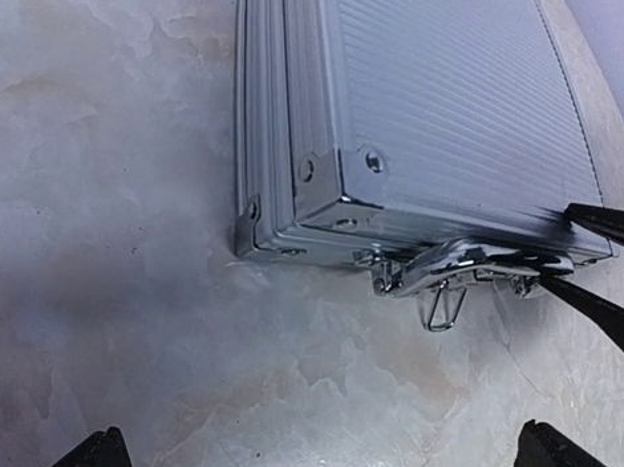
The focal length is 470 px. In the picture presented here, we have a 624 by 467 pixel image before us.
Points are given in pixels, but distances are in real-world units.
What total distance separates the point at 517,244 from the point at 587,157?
0.379ft

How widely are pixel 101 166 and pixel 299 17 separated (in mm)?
85

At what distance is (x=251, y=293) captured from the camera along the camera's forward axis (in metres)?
0.167

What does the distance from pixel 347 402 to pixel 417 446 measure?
44 mm

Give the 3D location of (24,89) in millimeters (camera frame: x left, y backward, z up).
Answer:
(101, -138, 50)

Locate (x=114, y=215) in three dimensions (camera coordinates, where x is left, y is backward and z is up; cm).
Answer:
(6.5, -14.7, 0.6)

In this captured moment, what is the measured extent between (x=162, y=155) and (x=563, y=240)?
171 mm

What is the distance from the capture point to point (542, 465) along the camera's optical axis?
7.9cm

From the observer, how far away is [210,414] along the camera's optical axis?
14.6 cm

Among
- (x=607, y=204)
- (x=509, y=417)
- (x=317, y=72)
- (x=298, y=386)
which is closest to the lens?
(x=317, y=72)

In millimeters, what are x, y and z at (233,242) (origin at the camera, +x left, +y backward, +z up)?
(29, -169, -3)

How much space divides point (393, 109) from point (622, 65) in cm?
67.7

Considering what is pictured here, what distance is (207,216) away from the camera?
0.546 feet

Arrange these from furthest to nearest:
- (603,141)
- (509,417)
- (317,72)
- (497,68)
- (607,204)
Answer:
(603,141), (607,204), (509,417), (497,68), (317,72)

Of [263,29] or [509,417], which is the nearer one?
[263,29]

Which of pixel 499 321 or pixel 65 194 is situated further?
pixel 499 321

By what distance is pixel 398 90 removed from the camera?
0.490 ft

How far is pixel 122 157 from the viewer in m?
0.154

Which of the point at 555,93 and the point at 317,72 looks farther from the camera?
the point at 555,93

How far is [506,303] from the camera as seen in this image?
0.254 meters

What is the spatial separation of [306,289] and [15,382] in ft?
0.361

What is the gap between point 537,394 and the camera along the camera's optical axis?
0.821 feet

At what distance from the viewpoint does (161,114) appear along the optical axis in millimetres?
166
